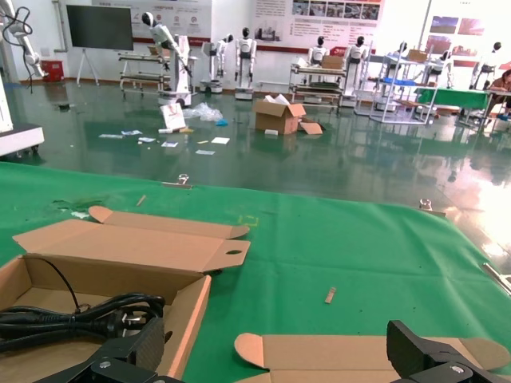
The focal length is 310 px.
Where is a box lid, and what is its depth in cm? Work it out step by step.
Position in the image: (77, 238)
Edge pixels: (24, 233), (244, 257)
Size in the image = sqrt((244 - 24)**2 + (257 - 233)**2) = 221 px
Physical size ~ 32.1 cm
Distance from the camera = focal length * physical size / size in the image = 310 * 32.1 / 221 = 45.0 cm
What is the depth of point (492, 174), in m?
3.395
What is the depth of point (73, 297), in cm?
39.5
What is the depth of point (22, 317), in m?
0.327
